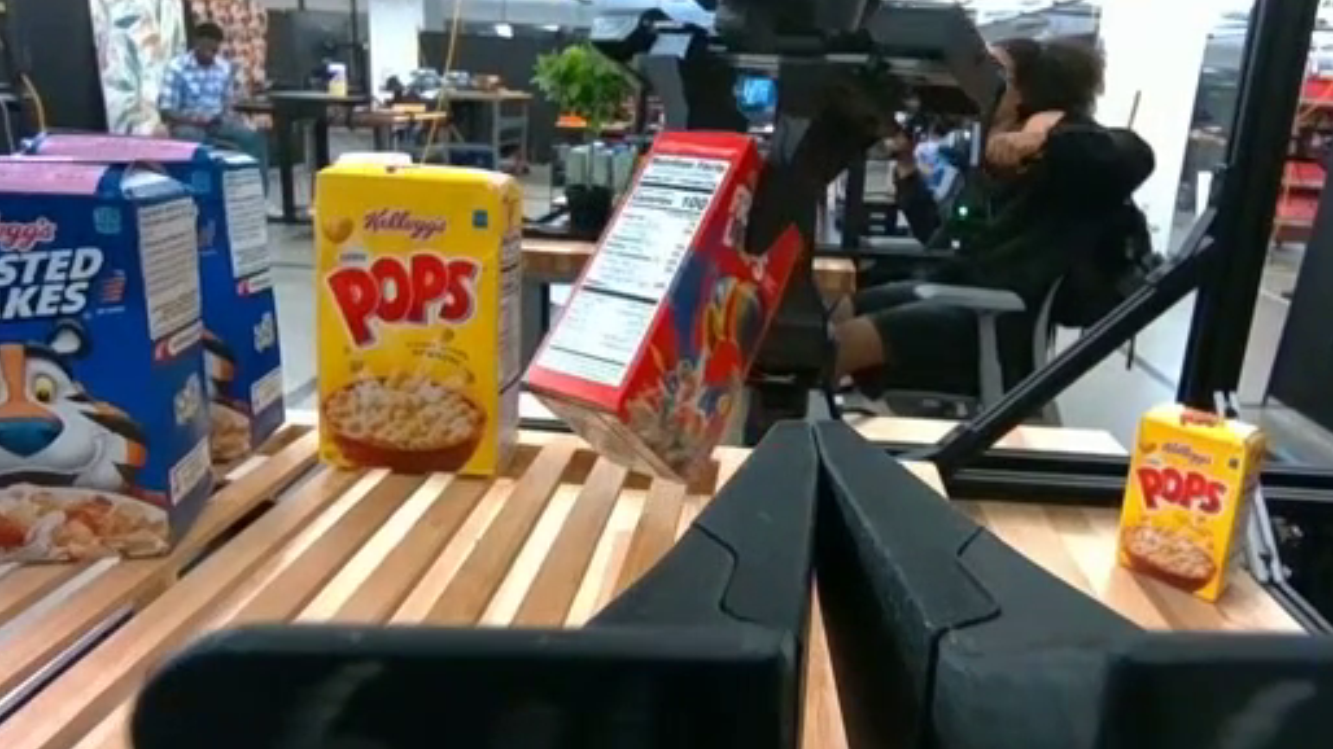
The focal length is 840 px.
Operator: Is there more horizontal room between the yellow box at (x=416, y=221) and the left edge of the photo than between it and the right edge? Return JSON.
Robot: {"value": "no"}
Operator: Is a small leftward camera yaw a good way to centre the blue cereal box at (x=221, y=177)? Return JSON.
Robot: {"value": "yes"}
